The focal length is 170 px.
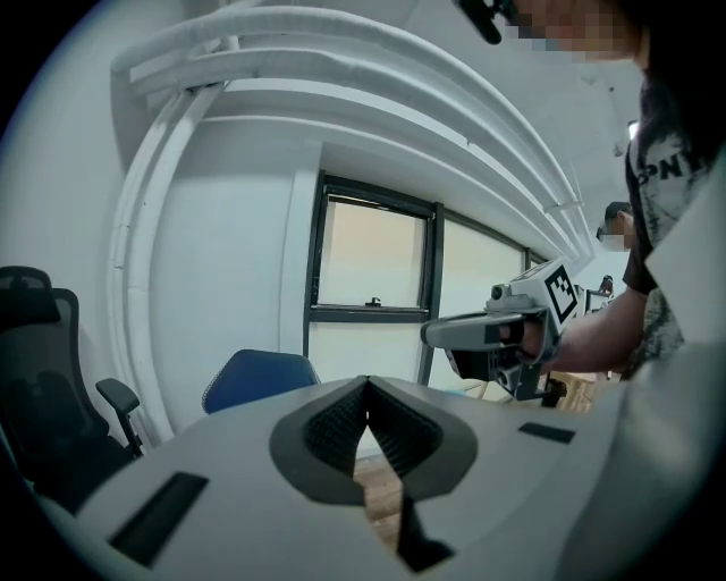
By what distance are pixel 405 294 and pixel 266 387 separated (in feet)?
3.528

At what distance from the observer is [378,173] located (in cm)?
96.4

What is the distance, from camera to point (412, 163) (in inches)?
34.26

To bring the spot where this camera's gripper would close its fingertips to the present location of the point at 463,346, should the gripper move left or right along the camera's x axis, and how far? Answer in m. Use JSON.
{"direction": "right", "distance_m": 0.101}

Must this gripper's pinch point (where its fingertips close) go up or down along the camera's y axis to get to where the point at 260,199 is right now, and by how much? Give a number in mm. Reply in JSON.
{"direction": "up", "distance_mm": 477}

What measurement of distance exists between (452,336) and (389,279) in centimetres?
108.3

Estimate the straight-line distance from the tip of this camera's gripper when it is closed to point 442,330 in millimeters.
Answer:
108

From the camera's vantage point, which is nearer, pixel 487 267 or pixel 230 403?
pixel 230 403

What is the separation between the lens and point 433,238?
124.9 centimetres

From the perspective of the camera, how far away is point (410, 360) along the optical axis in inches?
51.42

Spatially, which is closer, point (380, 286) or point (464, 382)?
point (380, 286)

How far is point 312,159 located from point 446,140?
33.29 inches

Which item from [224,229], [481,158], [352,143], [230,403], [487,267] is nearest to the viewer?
[230,403]

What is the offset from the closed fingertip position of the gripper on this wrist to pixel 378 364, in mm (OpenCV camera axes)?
(107, 503, 1117)

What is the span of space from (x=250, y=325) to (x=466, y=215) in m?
1.803

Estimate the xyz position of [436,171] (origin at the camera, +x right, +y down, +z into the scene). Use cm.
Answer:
(47.3, -77.3, 92.9)

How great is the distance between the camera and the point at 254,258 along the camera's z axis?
0.671 meters

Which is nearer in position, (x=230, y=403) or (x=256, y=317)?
(x=230, y=403)

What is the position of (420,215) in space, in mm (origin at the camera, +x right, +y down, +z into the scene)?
(438, -583, 1212)

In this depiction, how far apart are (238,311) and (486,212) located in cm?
188.8

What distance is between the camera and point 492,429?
4.1 centimetres

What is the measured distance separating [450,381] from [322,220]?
1.779m

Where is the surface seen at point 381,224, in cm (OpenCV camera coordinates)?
(13.7, -49.2, 120.2)

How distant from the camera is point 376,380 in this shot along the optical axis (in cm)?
10.3

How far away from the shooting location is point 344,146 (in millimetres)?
750

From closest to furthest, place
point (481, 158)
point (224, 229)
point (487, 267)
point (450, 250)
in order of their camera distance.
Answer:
1. point (224, 229)
2. point (481, 158)
3. point (450, 250)
4. point (487, 267)

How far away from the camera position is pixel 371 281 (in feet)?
3.952
